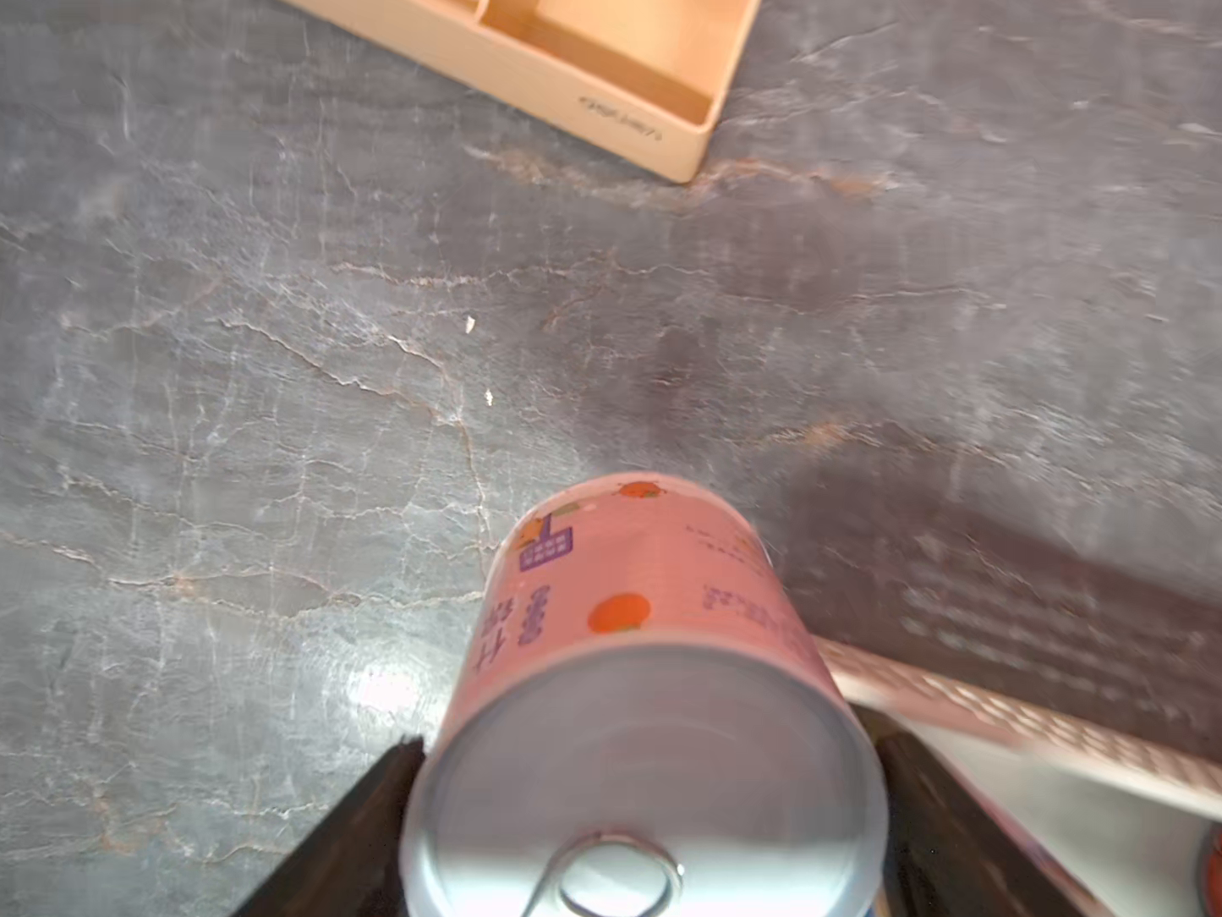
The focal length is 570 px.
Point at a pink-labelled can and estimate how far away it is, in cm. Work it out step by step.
Position in the image: (646, 805)
Edge pixels: (446, 714), (852, 714)
Span in the image = 852 - 446 = 406 px
True span ≈ 5.6 cm
Distance = focal length × true span / span in the image = 570 × 5.6 / 406 = 7.9 cm
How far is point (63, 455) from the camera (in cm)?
22.6
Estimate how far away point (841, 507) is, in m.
0.248
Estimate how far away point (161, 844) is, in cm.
23.2
